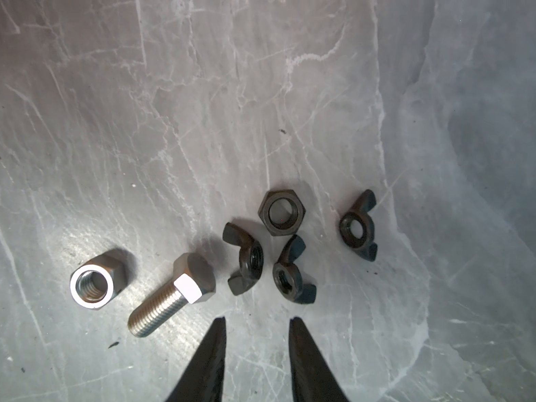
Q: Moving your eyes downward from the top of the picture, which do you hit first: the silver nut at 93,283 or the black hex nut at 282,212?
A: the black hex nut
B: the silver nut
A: A
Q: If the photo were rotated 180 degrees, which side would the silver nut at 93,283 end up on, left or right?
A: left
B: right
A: B
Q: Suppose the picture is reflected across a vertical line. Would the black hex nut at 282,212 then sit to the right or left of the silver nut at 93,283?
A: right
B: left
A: B
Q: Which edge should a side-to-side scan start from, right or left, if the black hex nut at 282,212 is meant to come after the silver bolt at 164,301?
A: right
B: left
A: B
